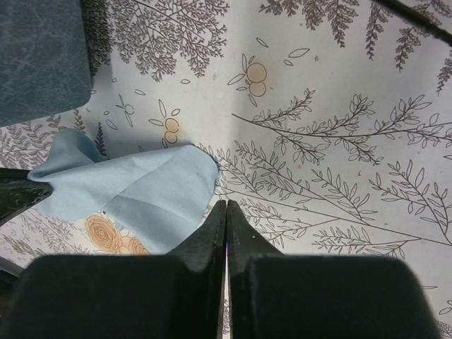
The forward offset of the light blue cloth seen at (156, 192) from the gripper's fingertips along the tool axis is 2.9 cm.
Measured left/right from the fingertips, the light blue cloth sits 4.7 cm to the left.
